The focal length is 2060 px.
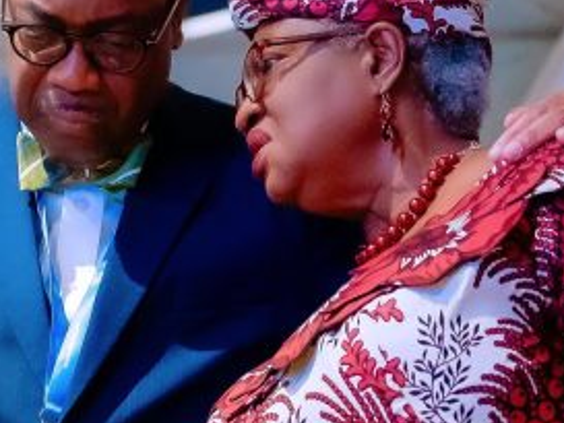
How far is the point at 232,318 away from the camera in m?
2.08

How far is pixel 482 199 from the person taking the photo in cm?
163

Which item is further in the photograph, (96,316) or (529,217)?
(96,316)

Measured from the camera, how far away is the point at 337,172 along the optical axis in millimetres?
1783

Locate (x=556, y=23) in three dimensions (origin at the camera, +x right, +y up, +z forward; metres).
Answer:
(1.02, 0.70, 7.64)

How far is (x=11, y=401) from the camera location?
79.7 inches

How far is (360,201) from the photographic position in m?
1.79

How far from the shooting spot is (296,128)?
5.86 feet

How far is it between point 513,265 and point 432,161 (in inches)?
9.1

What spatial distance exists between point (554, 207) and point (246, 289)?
0.59 metres

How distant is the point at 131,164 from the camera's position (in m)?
2.17

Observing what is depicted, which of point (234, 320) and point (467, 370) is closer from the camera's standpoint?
point (467, 370)

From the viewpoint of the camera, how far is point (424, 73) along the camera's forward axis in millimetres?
1771

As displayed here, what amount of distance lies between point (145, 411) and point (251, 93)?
373 millimetres

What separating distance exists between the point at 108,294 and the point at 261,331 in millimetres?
158

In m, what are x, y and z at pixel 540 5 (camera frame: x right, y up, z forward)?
(0.94, 0.75, 7.50)

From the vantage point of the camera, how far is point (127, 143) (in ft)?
7.06

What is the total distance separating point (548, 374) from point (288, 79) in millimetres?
389

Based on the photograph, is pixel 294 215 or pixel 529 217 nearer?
pixel 529 217

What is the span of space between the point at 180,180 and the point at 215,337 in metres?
0.18

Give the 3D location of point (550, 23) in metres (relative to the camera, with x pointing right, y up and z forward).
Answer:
(1.00, 0.70, 7.64)
